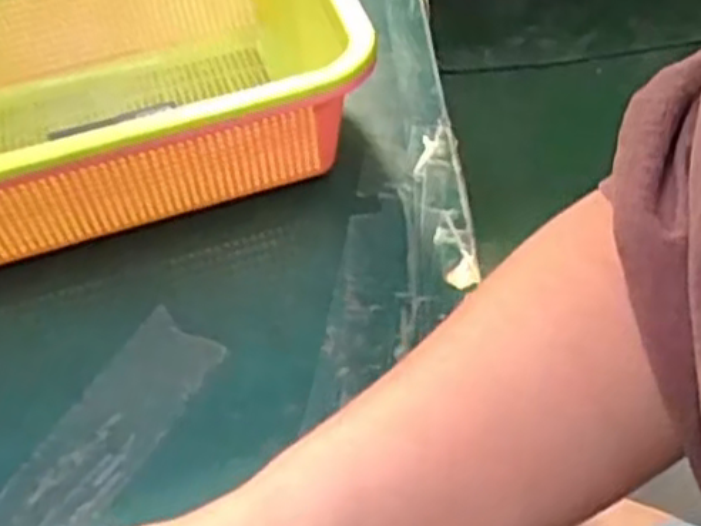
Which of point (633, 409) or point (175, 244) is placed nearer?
point (633, 409)

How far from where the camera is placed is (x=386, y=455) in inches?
10.90

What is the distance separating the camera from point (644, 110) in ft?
1.06

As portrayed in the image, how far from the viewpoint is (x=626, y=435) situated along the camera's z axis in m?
0.30

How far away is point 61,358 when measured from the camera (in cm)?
42.5

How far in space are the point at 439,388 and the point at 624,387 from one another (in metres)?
0.06

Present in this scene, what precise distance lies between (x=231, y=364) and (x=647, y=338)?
182 mm

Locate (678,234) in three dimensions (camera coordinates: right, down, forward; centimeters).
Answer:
(10.4, -0.9, 30.3)

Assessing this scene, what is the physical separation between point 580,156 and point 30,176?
48.61 inches

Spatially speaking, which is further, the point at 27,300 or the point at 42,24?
the point at 42,24

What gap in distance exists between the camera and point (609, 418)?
30.1 centimetres

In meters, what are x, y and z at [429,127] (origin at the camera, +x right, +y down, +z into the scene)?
(0.042, -0.071, 0.507)

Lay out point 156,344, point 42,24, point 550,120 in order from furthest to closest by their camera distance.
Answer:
1. point 550,120
2. point 42,24
3. point 156,344

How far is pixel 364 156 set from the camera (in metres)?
0.49

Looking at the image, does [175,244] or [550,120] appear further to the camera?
[550,120]

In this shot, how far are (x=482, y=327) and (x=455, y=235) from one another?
142mm

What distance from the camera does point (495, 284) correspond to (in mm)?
326

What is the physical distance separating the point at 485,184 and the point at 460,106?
0.17 m

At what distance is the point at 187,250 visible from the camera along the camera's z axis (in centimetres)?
45.9

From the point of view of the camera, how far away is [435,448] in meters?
0.28

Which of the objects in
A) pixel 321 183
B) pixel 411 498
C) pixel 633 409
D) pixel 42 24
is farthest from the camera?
pixel 42 24

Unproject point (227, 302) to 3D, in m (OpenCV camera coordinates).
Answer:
(-0.054, 0.017, 0.439)

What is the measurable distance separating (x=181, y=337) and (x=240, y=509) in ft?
0.57
